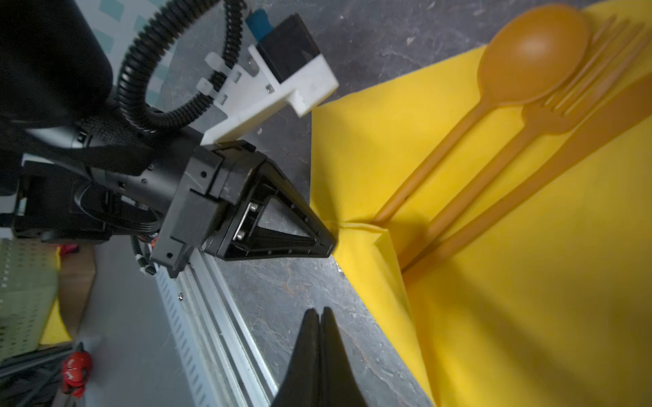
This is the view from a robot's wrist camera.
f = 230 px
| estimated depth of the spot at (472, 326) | 13 cm. |
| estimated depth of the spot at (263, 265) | 23 cm. |
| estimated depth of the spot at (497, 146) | 13 cm. |
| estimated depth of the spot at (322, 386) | 6 cm. |
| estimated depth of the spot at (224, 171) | 12 cm. |
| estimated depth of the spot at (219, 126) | 13 cm. |
